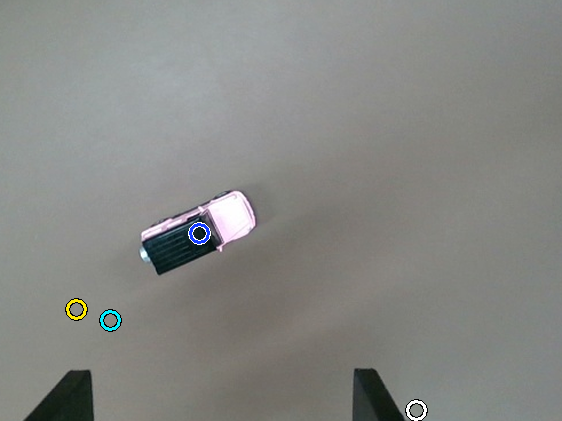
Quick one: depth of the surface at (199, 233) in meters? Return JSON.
{"answer_m": 0.468}
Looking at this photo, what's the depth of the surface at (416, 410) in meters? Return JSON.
{"answer_m": 0.591}
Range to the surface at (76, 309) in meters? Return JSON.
{"answer_m": 0.510}
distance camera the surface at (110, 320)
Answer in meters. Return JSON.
{"answer_m": 0.518}
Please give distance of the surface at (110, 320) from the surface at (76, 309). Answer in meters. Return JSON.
{"answer_m": 0.042}
